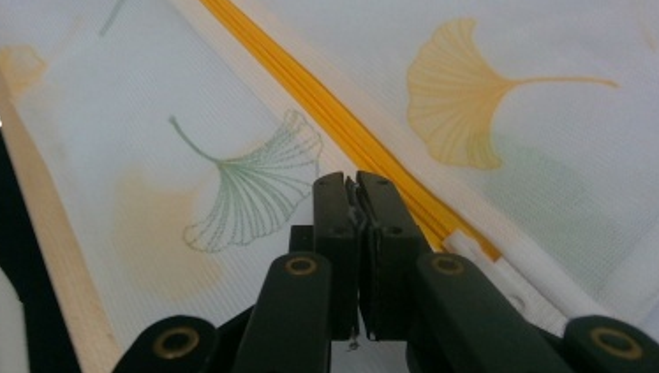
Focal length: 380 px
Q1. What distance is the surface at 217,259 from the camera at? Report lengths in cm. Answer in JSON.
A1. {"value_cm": 11.5}

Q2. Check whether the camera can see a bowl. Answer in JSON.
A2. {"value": false}

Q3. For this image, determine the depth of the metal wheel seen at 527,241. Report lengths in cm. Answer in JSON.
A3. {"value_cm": null}

